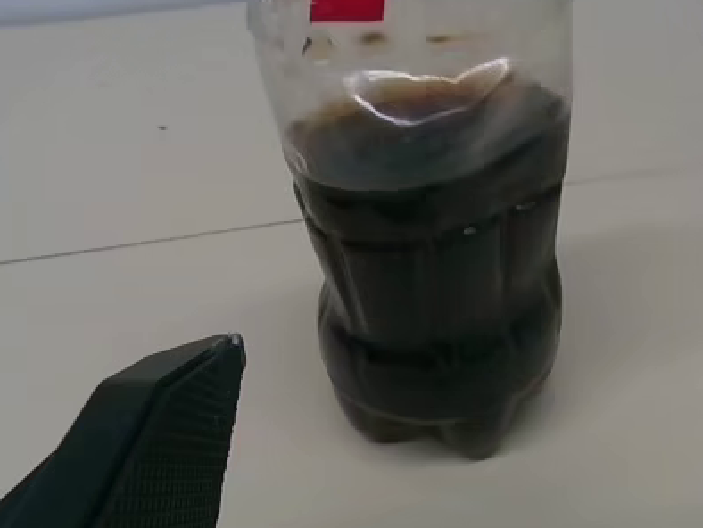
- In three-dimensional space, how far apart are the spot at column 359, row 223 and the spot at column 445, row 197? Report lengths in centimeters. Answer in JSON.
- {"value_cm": 1.8}
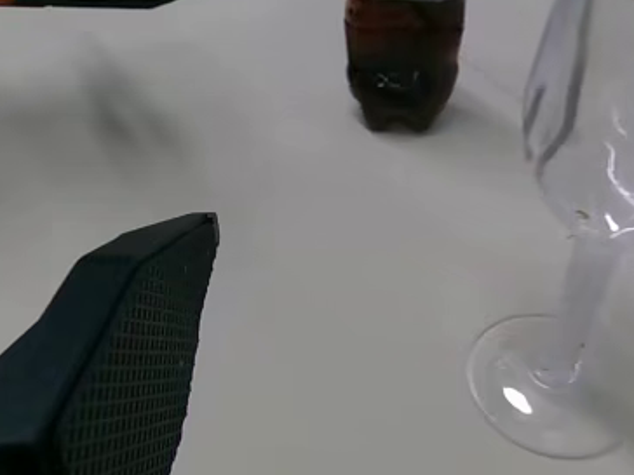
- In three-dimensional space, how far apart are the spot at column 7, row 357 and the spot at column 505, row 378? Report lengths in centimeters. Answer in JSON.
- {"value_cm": 23.7}
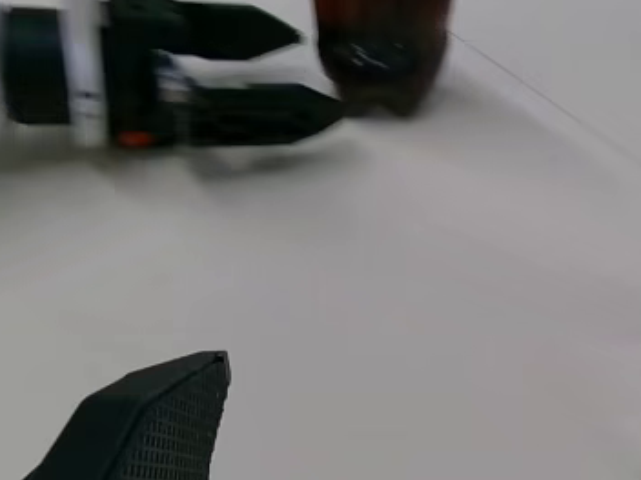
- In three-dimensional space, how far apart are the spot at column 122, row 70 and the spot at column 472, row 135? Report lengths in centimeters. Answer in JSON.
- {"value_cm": 16.7}
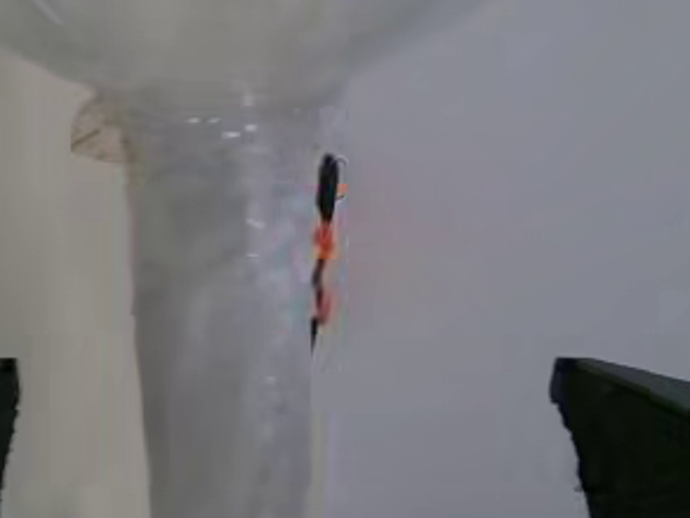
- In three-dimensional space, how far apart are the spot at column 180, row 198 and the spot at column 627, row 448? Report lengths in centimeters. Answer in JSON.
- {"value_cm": 4.9}
